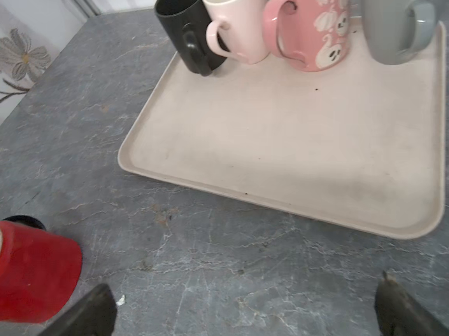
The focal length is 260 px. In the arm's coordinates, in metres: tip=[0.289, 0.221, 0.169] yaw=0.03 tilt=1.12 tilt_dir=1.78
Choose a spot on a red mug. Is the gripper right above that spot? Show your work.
Red mug: at (9, 271)
Going straight down, the gripper lands at: (307, 327)
Offset right in the picture ≈ -0.260 m
Offset up in the picture ≈ 0.043 m
Picture right, in the arm's axes = (cos(yaw), sin(yaw)) = (cos(0.03), sin(0.03)) = (1.000, 0.030)
Picture up, in the arm's axes = (-sin(yaw), cos(yaw)) = (-0.030, 1.000)
Move = offset right × picture right + offset up × picture up = -0.260 × (1.000, 0.030) + 0.043 × (-0.030, 1.000) = (-0.261, 0.035) m
Goal = tip + move = (0.289, 0.221) + (-0.261, 0.035) = (0.028, 0.256) m
Length of the move = √((-0.261)² + 0.035²) = 0.263 m
Lined up (within 0.02 m)? 0.263 ≥ 0.02, so no
